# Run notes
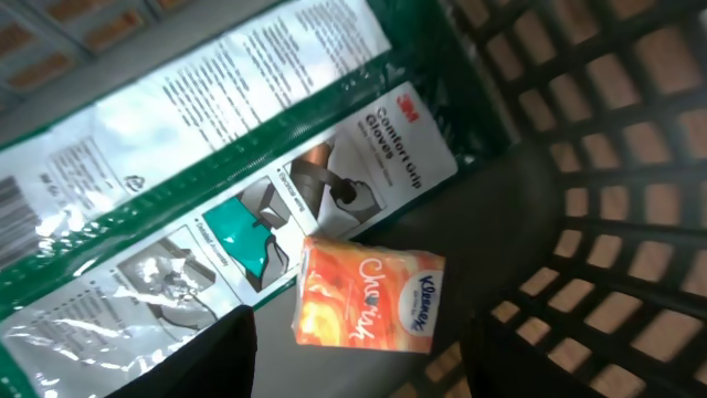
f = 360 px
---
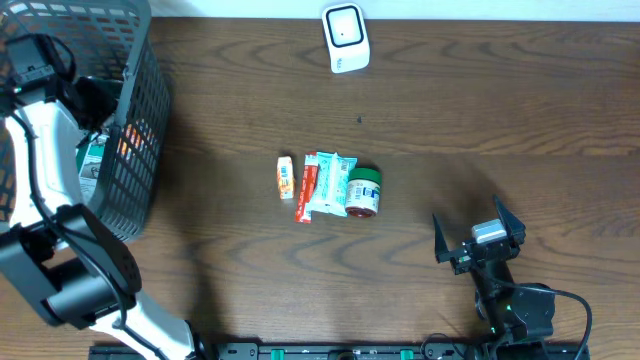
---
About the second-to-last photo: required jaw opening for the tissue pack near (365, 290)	5.1 cm.
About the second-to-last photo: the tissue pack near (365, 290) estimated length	7.4 cm.
